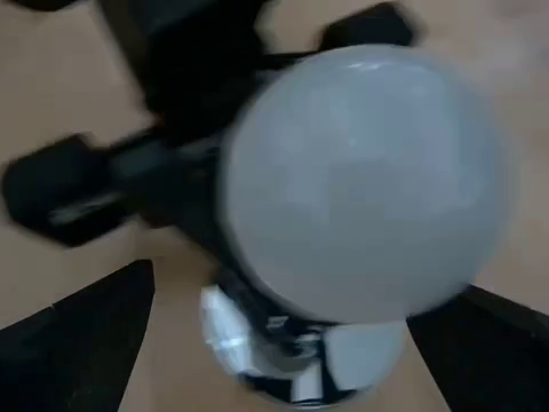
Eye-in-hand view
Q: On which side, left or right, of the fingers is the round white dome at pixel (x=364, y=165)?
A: right
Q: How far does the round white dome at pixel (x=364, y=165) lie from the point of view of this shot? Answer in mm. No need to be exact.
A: 66 mm
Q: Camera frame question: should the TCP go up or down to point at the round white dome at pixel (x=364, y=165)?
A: up
